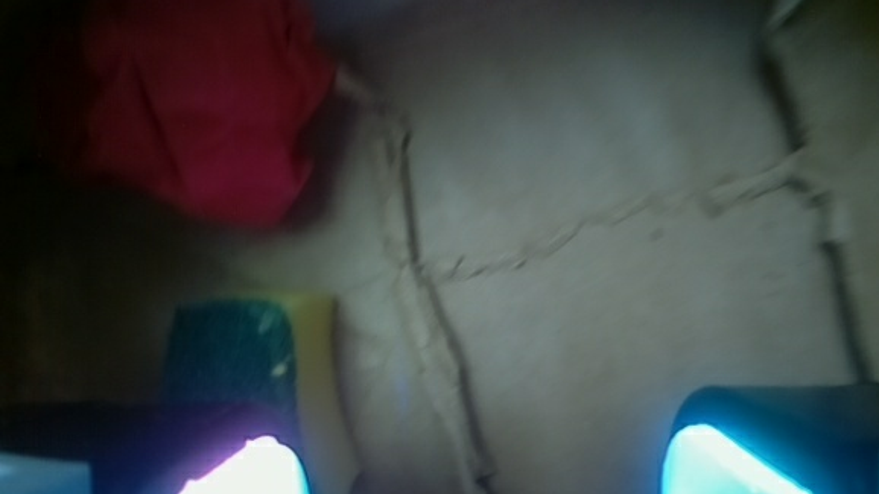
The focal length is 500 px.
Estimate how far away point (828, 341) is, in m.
0.118
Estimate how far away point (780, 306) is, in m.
0.121
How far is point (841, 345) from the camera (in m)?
0.117
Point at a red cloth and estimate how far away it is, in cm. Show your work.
Position in the image: (204, 76)
Edges: (80, 32), (312, 111)
Size in pixels = √((312 - 80)² + (111 - 32)²) = 245 px
Actual size ≈ 4.4 cm
Distance from the camera = focal length · actual size / size in pixels = 500 · 4.4 / 245 = 9.0 cm
